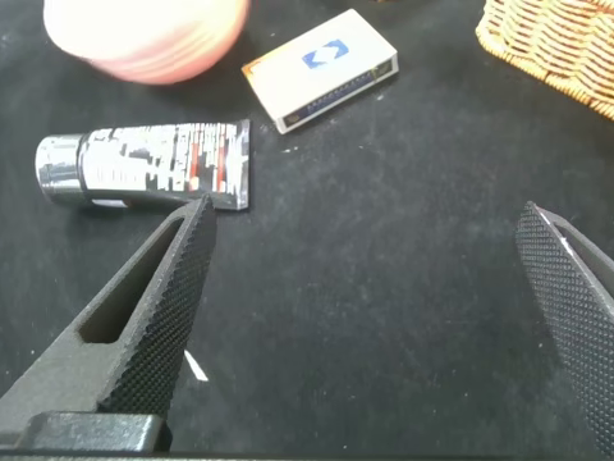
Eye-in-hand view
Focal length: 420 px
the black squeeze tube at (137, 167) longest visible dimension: 130 mm
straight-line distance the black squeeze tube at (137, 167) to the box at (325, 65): 142 mm
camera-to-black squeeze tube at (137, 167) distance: 258 mm
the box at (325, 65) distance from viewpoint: 287 mm
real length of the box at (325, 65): 95 mm
